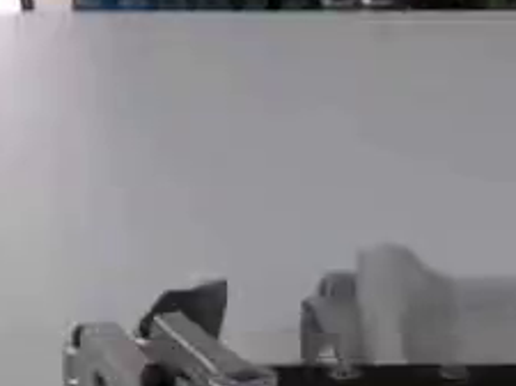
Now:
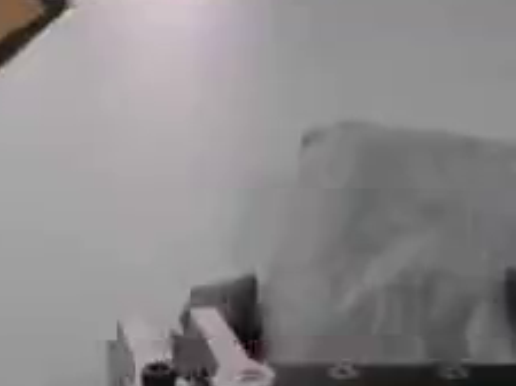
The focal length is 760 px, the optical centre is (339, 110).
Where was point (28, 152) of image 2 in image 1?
out of view
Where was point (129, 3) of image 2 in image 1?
out of view
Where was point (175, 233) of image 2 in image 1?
out of view
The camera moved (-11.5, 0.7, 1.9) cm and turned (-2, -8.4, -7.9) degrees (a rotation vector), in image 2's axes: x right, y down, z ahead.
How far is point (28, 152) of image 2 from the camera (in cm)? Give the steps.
Same point in image 1: out of view, so can't triangulate
Depth ~ 29.5 cm
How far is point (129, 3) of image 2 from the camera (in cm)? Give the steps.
Same point in image 1: out of view, so can't triangulate
Depth ~ 43.0 cm
